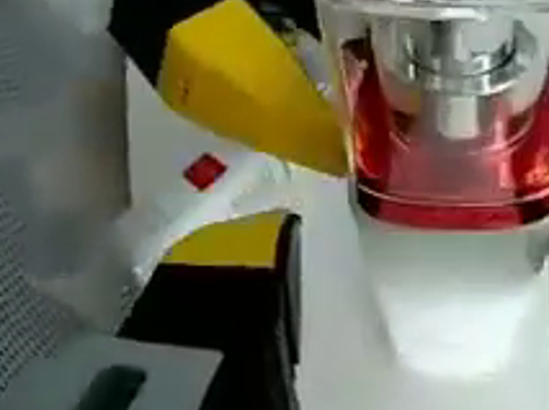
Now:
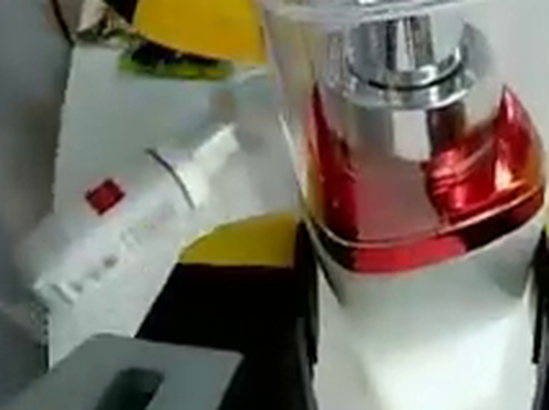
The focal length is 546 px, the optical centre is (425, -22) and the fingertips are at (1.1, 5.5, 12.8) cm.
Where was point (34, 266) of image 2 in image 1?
[129, 248]
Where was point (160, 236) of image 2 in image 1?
[257, 207]
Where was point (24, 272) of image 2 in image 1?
[120, 254]
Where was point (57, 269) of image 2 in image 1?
[153, 248]
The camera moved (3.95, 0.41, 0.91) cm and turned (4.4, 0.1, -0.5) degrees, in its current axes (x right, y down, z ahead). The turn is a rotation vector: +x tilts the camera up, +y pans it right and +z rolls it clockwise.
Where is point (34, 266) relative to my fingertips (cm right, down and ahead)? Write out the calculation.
In image 1: (129, 248)
Lens distortion: too large to triangulate
Depth ~ 14.8 cm
Right of the camera ~ -15.1 cm
Down from the camera ~ 11.2 cm
From the fingertips = (right, down, depth) - fingertips = (-15.1, 11.2, 14.8) - (1.1, 5.5, 12.8) = (-16.2, 5.7, 2.0) cm
Would closing now pinch that exact spot? no
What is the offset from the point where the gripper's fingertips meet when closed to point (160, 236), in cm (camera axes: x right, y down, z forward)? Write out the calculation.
In image 1: (257, 207)
Lens distortion: too large to triangulate
Depth ~ 19.7 cm
Right of the camera ~ -11.4 cm
Down from the camera ~ 11.2 cm
From the fingertips = (right, down, depth) - fingertips = (-11.4, 11.2, 19.7) - (1.1, 5.5, 12.8) = (-12.5, 5.7, 6.9) cm
Would closing now pinch that exact spot? no
